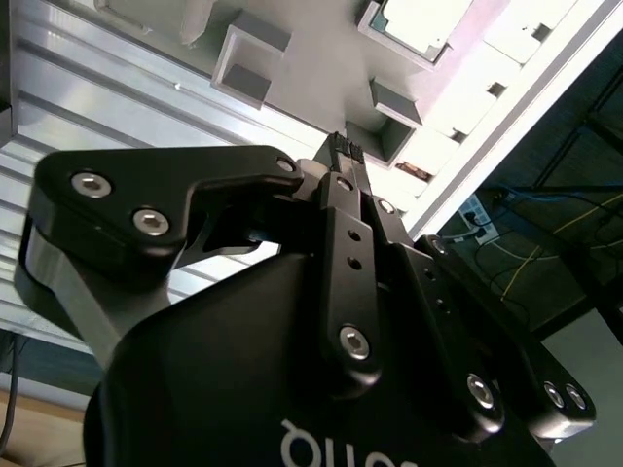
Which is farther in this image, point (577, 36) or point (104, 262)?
point (577, 36)

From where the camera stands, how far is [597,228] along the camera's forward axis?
129.5 cm

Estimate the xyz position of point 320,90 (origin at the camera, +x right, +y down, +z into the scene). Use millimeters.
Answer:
(8, -97, 265)

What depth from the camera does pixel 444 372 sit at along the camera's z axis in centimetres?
7.6

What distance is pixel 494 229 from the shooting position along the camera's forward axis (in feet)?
4.396

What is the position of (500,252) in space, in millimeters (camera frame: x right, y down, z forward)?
(703, 74, 1409)

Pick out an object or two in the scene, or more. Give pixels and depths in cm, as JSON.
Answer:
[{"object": "cpu", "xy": [414, 21], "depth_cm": 22.1}]

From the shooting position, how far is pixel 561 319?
5.197 feet

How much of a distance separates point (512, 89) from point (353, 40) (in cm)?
11.5

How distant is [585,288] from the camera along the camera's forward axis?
3.888ft

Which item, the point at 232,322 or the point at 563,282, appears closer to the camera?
the point at 232,322

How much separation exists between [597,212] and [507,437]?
148.6 centimetres

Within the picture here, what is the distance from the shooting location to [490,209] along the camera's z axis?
4.247 ft

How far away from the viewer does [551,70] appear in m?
0.253

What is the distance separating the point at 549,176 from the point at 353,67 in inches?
46.20

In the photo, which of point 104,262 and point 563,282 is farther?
point 563,282

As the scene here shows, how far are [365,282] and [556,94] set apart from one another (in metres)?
0.258

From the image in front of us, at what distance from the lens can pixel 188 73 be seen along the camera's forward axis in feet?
0.877
